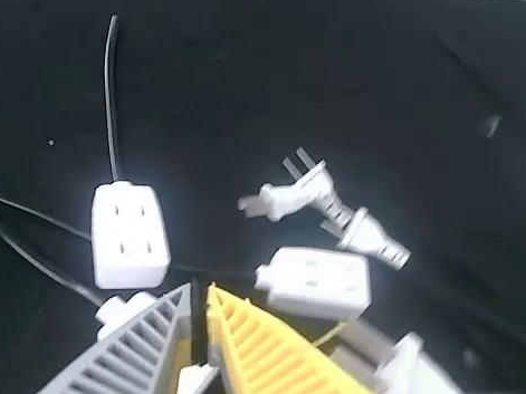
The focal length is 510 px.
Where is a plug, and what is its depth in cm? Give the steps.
Pixel: (130, 243)
Endpoints: (91, 236), (164, 233)
Apparent size = √((164 - 91)² + (236 - 233)²) = 73 px
True size ≈ 3.2 cm
Distance = focal length · true size / apparent size = 510 · 3.2 / 73 = 22.4 cm
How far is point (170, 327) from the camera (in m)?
0.111
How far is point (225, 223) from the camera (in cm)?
27.1
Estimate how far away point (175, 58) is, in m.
0.327
